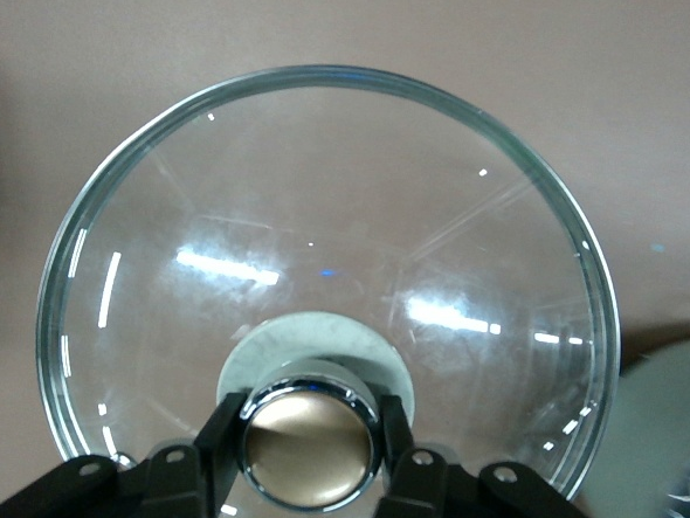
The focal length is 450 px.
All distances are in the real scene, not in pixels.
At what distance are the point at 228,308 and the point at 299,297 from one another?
0.04 m

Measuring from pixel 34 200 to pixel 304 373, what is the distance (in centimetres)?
44.9

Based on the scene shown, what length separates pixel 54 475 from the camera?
0.338 ft

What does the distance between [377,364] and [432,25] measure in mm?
332

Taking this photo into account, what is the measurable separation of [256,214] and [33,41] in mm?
379

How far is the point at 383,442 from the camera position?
5.44 inches

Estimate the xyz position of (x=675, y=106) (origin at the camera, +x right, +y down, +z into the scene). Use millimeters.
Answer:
(279, -129, 384)

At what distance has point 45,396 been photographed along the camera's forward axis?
0.19 metres

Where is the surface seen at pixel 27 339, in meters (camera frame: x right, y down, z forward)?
(-0.354, 0.090, 0.497)

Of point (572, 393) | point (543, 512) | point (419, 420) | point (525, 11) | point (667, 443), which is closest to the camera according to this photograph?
point (543, 512)

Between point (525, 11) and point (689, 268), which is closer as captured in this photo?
point (525, 11)

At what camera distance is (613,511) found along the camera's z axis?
0.38m

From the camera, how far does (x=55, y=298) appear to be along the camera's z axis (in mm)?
187

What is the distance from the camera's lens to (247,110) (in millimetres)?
216

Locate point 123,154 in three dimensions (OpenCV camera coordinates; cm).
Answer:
(-8.9, -4.2, 17.9)

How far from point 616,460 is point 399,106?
1.118 ft

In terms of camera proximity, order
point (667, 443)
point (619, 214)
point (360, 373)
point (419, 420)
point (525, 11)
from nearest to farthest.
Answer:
point (360, 373) < point (419, 420) < point (667, 443) < point (525, 11) < point (619, 214)

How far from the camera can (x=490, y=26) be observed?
382mm

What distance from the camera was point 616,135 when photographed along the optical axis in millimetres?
393

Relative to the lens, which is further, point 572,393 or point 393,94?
point 572,393

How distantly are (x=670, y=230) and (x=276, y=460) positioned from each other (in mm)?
424

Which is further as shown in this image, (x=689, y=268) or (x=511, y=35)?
(x=689, y=268)

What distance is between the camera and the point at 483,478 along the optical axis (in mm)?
108
